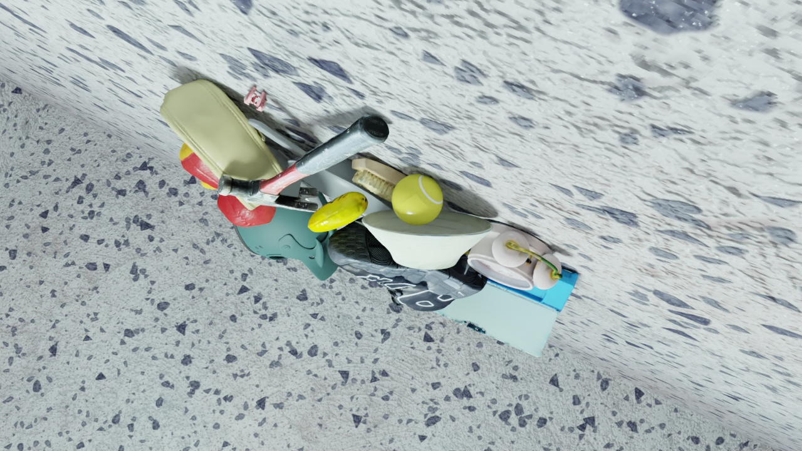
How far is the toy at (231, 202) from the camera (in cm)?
109.8
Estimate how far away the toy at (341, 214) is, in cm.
81.9
